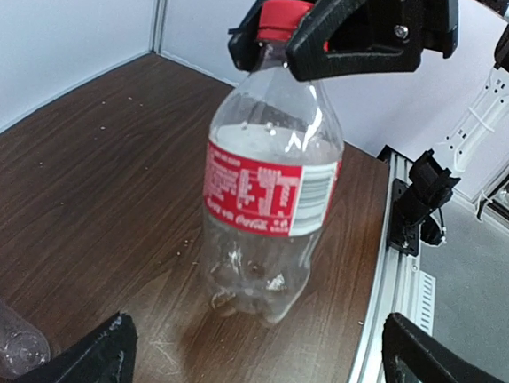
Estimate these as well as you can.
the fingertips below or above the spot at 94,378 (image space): above
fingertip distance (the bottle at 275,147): 6.6 cm
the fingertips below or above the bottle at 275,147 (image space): below
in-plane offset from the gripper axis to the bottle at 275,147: right 0.5 cm and up 5.3 cm
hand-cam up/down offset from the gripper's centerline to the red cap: up 10.1 cm
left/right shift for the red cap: right 0.8 cm
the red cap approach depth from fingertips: 5.4 cm
